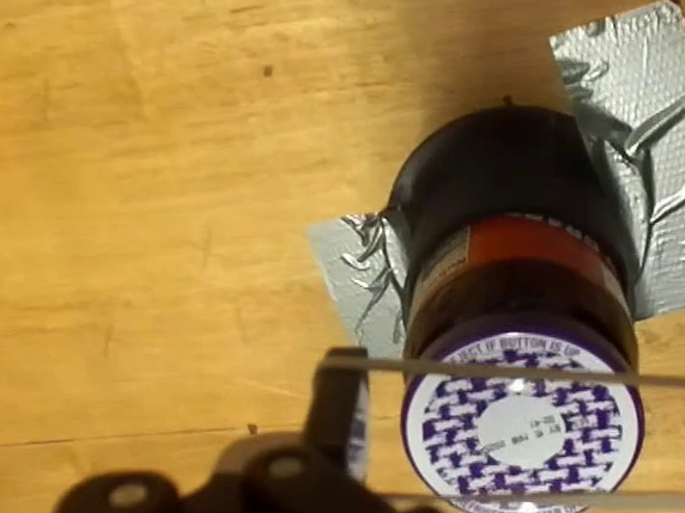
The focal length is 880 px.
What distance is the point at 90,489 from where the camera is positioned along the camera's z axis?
0.110m

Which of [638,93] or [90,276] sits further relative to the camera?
[90,276]

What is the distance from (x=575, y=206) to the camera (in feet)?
0.954

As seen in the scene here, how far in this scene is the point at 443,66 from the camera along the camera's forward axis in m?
0.334

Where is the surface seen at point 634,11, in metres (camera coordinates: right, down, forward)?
(0.107, -0.090, 0.313)

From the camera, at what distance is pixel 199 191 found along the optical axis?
374 millimetres

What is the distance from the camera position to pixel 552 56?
0.326 meters

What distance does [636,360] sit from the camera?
0.802 ft

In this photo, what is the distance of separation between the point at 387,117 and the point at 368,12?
41 millimetres

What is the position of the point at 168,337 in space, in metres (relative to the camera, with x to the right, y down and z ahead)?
(-0.077, 0.037, 0.408)

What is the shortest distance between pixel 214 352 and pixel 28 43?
0.150m

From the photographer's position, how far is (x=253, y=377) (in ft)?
1.347

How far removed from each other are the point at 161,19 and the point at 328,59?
0.065 metres

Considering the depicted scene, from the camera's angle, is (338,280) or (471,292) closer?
(471,292)

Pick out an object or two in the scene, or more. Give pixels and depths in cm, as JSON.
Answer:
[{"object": "black holder", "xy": [505, 159], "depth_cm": 31.3}, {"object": "lid", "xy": [522, 427], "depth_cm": 23.6}]

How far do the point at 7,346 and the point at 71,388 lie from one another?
0.034 metres

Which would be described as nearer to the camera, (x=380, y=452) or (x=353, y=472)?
(x=353, y=472)

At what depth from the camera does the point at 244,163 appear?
0.365 meters
